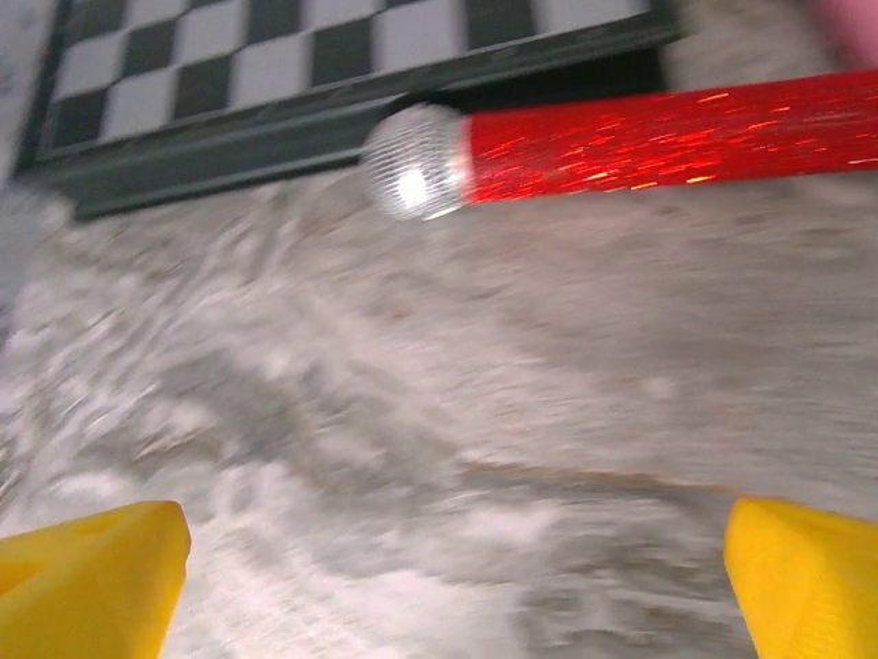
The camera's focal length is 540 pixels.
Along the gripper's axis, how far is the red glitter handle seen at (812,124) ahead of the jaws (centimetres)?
About 15 centimetres along the axis.
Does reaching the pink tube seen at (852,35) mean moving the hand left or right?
The answer is right.
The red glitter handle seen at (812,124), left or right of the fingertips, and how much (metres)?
Looks like 0.14 metres right.
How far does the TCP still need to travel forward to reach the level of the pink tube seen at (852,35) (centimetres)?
Looks like 20 centimetres.
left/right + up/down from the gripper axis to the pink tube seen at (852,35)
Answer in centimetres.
Move the gripper 18 centimetres right and 9 centimetres up.
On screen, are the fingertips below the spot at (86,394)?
Yes.
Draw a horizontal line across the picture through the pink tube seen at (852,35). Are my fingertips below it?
Yes.
